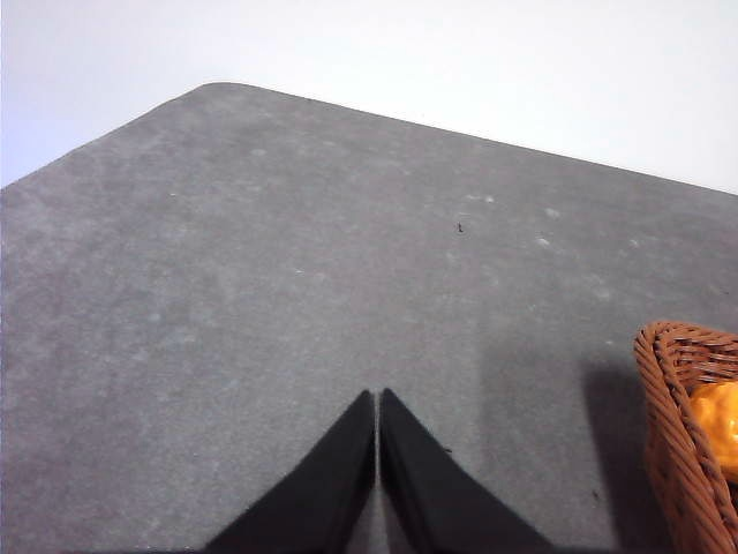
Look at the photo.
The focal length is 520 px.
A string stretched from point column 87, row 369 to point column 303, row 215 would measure 222 millimetres.
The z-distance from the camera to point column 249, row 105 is 662 millimetres.
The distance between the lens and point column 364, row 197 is 500 millimetres.
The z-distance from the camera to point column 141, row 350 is 287 millimetres.
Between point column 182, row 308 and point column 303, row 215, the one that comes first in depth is point column 182, row 308.
